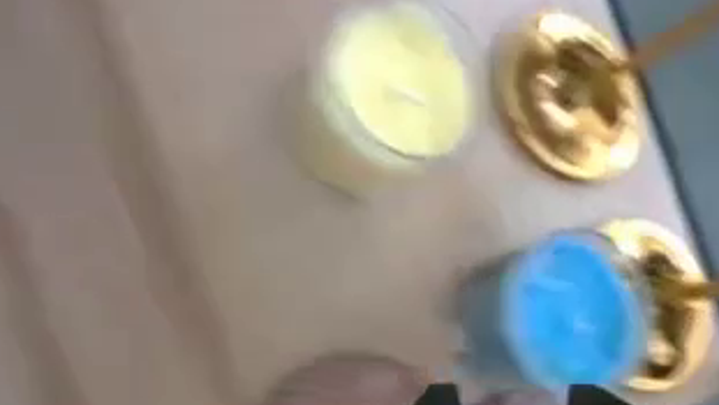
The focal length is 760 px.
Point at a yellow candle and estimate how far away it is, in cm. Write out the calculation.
Pixel: (394, 84)
Opposite edges: (388, 1), (388, 179)
Apparent size = 179 - 1 = 178 px
Physical size ≈ 5.2 cm
Depth = focal length · physical size / apparent size = 760 · 5.2 / 178 = 22.2 cm
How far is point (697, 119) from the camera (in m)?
1.872
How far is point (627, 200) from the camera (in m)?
0.307
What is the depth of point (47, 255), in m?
0.328
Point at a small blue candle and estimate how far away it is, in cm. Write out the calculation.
Pixel: (551, 308)
Opposite edges: (465, 319), (645, 303)
Apparent size = √((645 - 465)² + (319 - 303)²) = 181 px
Physical size ≈ 5.9 cm
Depth = focal length · physical size / apparent size = 760 · 5.9 / 181 = 24.8 cm
